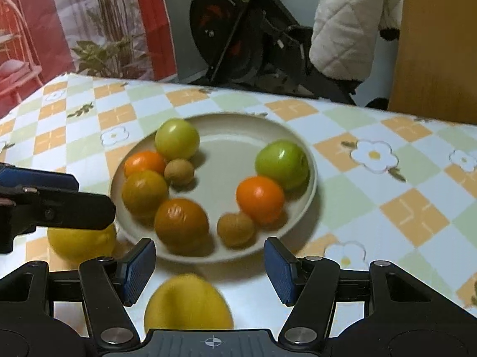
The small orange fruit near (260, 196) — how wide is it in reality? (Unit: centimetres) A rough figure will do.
4
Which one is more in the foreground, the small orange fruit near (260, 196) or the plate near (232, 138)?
small orange fruit
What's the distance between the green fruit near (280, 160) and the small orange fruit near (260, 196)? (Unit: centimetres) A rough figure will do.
4
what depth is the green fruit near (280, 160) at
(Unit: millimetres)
264
